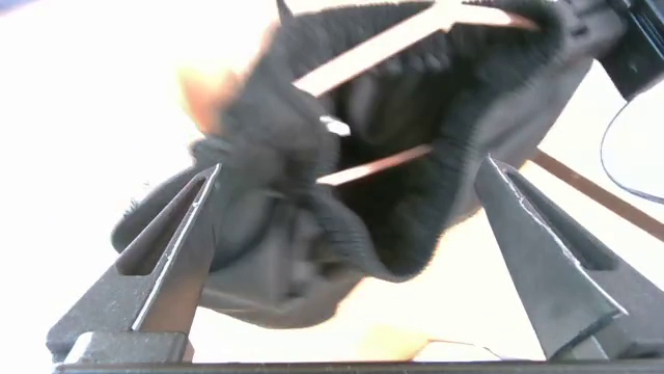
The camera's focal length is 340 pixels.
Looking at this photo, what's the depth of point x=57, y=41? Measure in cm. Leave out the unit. 52.6
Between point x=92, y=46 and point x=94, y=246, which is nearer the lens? point x=94, y=246
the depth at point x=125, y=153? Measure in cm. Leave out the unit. 50.1
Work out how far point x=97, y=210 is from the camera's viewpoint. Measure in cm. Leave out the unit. 45.4
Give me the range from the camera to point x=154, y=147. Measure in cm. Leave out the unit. 54.8
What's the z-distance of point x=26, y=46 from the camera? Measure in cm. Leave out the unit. 50.7
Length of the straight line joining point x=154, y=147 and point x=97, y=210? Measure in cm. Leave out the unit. 13.9
